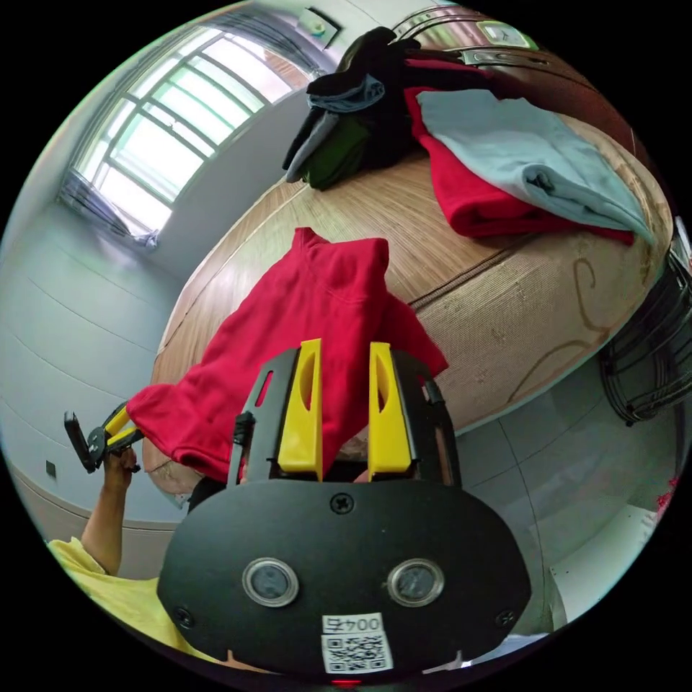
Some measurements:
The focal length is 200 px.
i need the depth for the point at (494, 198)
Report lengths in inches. 5.8 inches.
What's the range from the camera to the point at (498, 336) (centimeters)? 17.2 centimeters.
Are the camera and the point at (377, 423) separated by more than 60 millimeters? Yes.
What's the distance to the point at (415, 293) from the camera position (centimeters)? 22.2 centimeters.
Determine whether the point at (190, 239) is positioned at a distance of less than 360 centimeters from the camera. Yes.
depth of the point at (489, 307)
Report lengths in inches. 6.8 inches.
